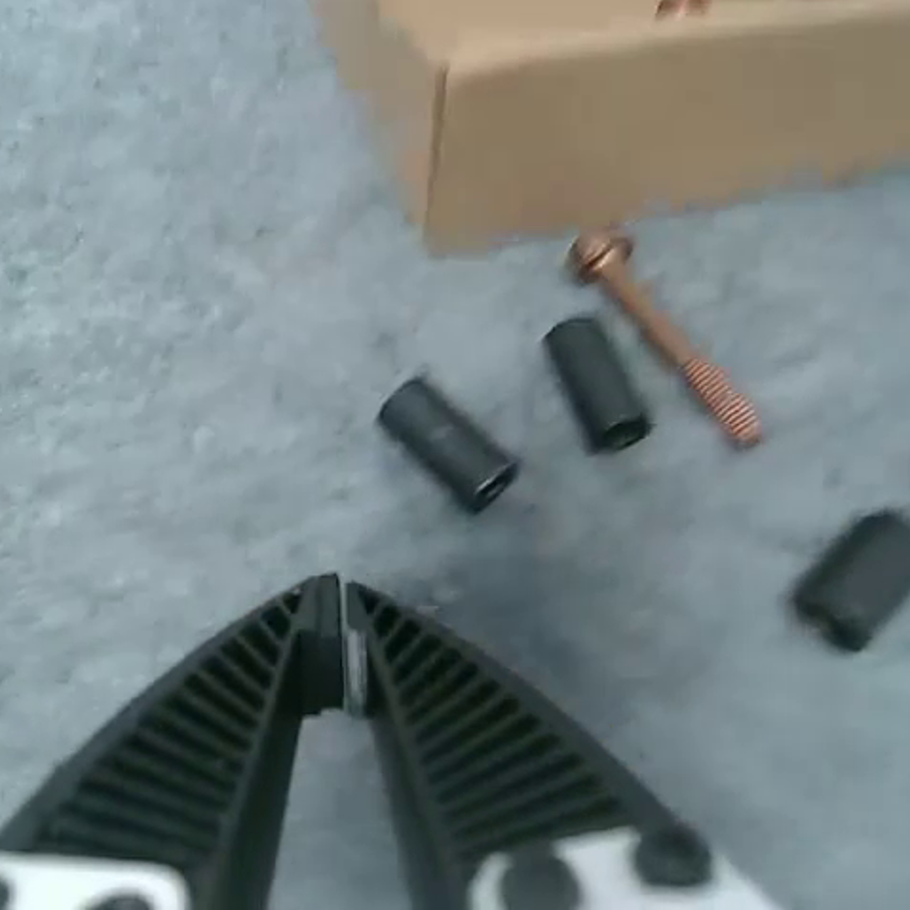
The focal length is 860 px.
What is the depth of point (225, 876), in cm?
7.7
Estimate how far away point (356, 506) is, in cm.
21.5
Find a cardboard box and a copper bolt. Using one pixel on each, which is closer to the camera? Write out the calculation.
Cardboard box: pixel (534, 113), depth ≈ 21.0 cm
Copper bolt: pixel (601, 253), depth ≈ 24.3 cm
Compare the depths: 21.0 < 24.3
Closer: cardboard box
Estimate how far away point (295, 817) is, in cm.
17.8
